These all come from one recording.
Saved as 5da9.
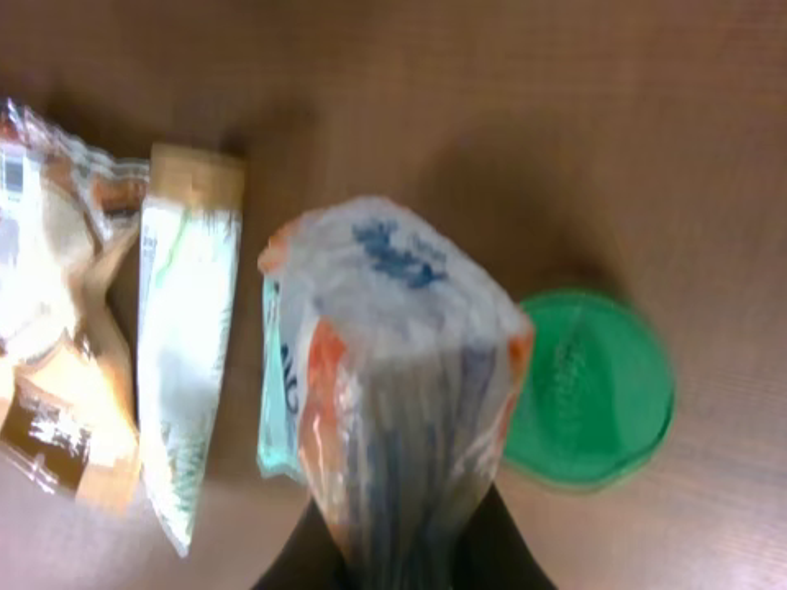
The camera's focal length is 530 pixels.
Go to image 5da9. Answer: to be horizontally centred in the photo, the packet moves right.
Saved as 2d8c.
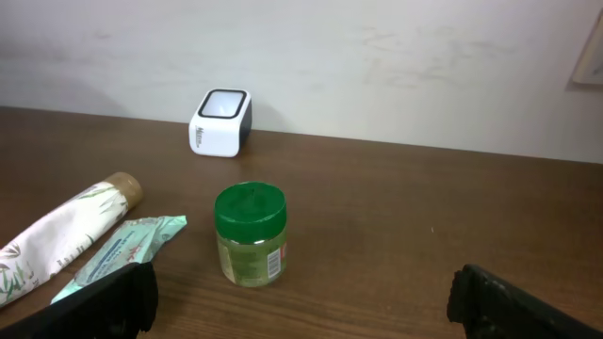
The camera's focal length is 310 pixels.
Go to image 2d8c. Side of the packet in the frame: left.
